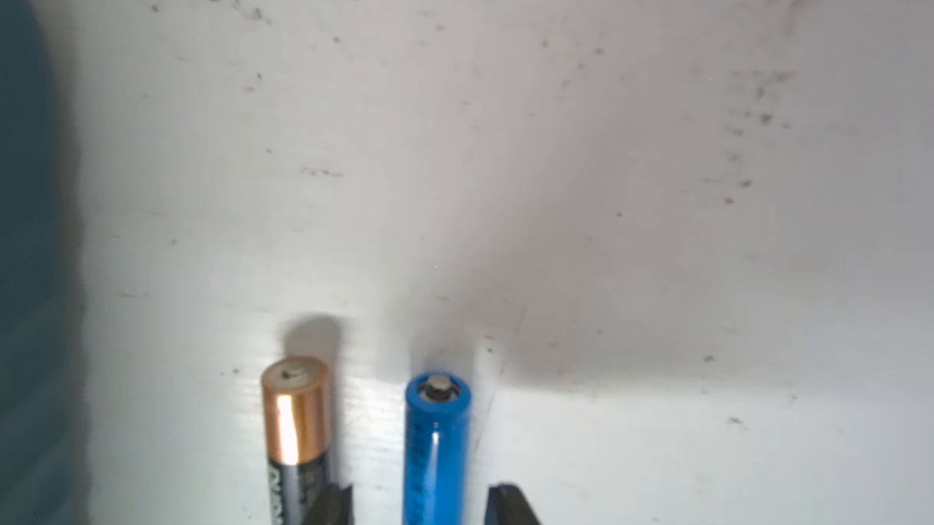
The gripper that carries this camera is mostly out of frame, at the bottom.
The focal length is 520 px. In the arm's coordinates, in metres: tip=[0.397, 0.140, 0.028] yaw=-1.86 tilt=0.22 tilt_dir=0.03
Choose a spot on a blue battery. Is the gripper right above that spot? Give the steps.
Blue battery: at (433, 496)
Spot straight below the gripper: (411, 476)
Offset right in the image ≈ 0.004 m
Offset up in the image ≈ -0.004 m
Image right, in the arm's axes = (cos(yaw), sin(yaw)) = (cos(-1.86), sin(-1.86)) = (-0.285, -0.958)
Image up, in the arm's axes = (-sin(yaw), cos(yaw)) = (0.958, -0.285)
Move = offset right * image right + offset up * image up = 0.004 * (-0.285, -0.958) + (-0.004) * (0.958, -0.285) = (-0.005, -0.003) m
New position = tip + move = (0.397, 0.140) + (-0.005, -0.003) = (0.392, 0.137) m
Length of the move = sqrt((-0.005)^2 + (-0.003)^2) = 0.006 m
Lined up (within 0.02 m)? 0.006 < 0.02, so yes
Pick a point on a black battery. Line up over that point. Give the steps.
Black battery: at (296, 440)
Spot straight below the gripper: (411, 476)
Offset right in the image ≈ -0.024 m
Offset up in the image ≈ 0.006 m
Image right, in the arm's axes = (cos(yaw), sin(yaw)) = (cos(-1.86), sin(-1.86)) = (-0.285, -0.958)
Image up, in the arm's axes = (-sin(yaw), cos(yaw)) = (0.958, -0.285)
Move = offset right * image right + offset up * image up = -0.024 * (-0.285, -0.958) + 0.006 * (0.958, -0.285) = (0.013, 0.021) m
New position = tip + move = (0.397, 0.140) + (0.013, 0.021) = (0.410, 0.161) m
Length of the move = sqrt(0.013^2 + 0.021^2) = 0.025 m
Lined up before moving (within 0.02 m)? 0.025 >= 0.02, so no
